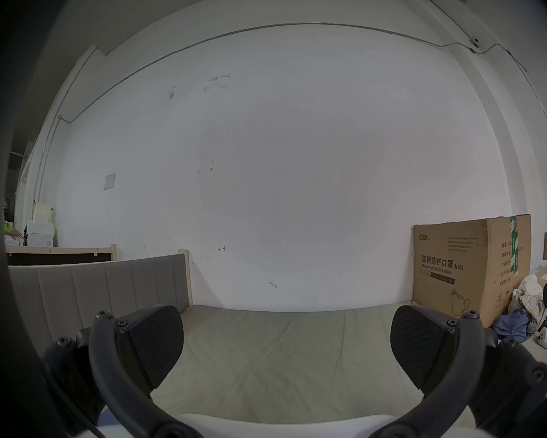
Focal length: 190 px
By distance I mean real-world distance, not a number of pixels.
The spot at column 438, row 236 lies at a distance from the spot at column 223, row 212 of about 1.30 m.
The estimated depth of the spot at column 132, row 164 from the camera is 1.40 m.
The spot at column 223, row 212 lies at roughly 1.21 m from the camera.
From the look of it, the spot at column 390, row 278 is 1.00 m from the camera.
